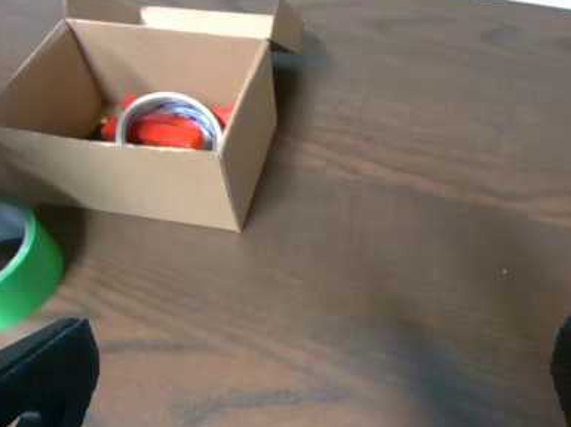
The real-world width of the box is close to 8.5 inches.
